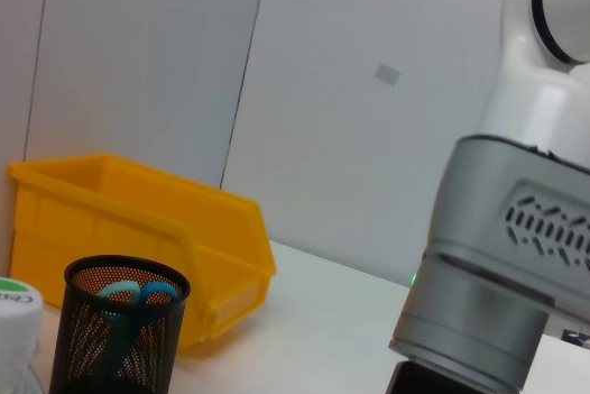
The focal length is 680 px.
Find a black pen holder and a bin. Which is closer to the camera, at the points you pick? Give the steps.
Black pen holder: at (112, 372), depth ≈ 43.6 cm
Bin: at (138, 232), depth ≈ 55.9 cm
Compare the depths: 43.6 < 55.9
Closer: black pen holder
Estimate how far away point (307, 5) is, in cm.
90.4
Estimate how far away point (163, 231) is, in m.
0.549
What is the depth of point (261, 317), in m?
0.705
